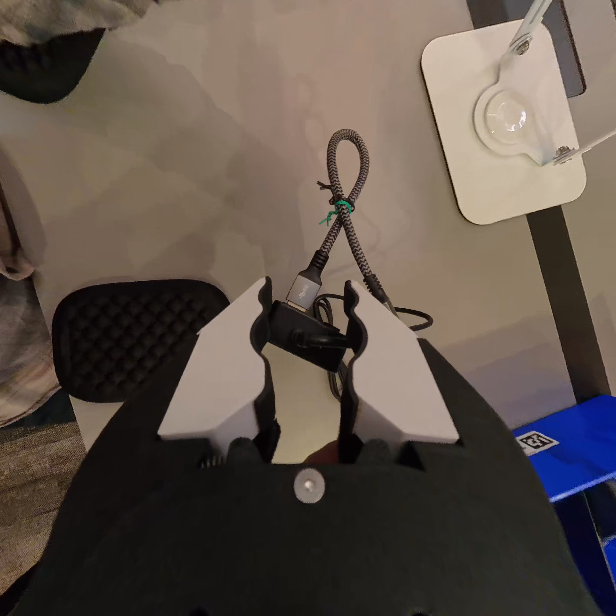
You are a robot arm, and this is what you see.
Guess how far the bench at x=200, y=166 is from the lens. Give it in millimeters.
About 295 millimeters.
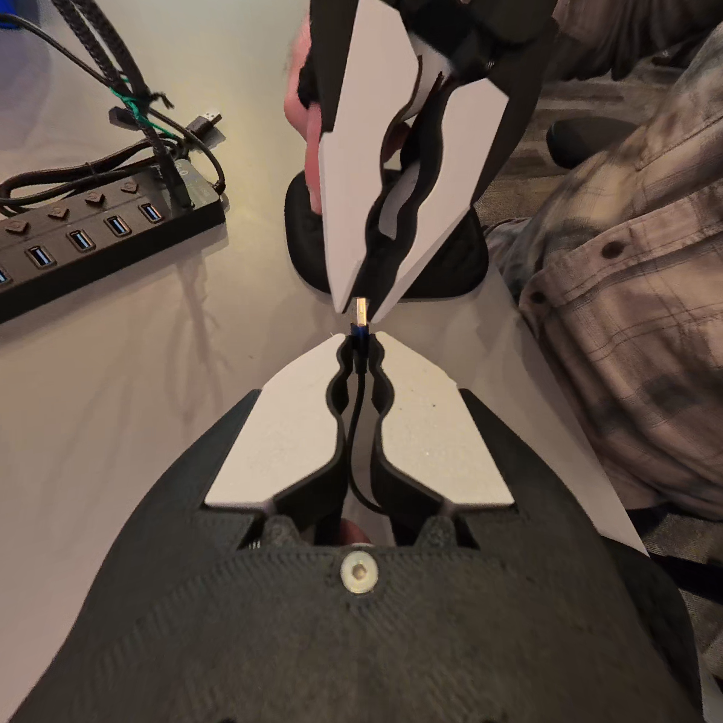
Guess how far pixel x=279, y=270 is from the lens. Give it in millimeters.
About 240 millimeters.
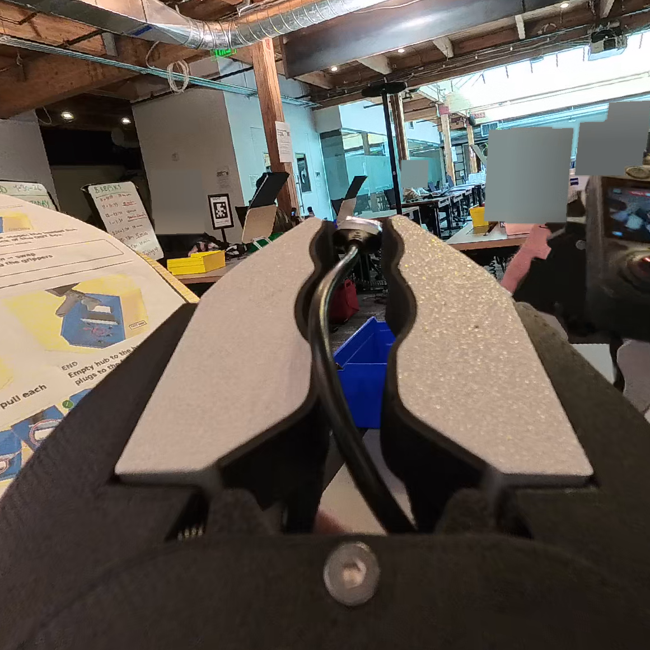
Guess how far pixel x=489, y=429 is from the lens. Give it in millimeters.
About 70 millimeters.
